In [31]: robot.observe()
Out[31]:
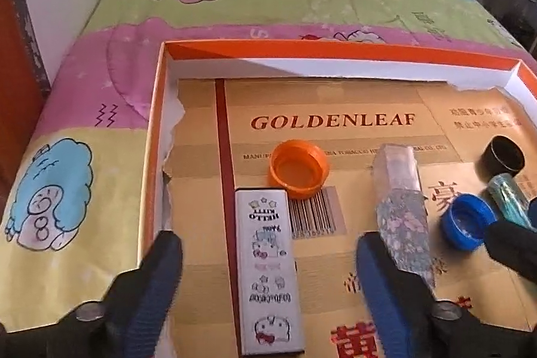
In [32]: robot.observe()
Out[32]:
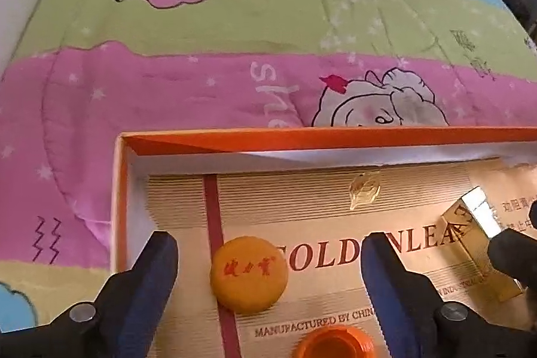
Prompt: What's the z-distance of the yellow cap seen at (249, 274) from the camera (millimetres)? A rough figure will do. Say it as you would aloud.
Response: One hundred thirty-one millimetres.

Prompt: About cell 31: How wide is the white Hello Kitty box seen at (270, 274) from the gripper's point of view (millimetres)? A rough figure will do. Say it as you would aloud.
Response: Twenty-five millimetres.

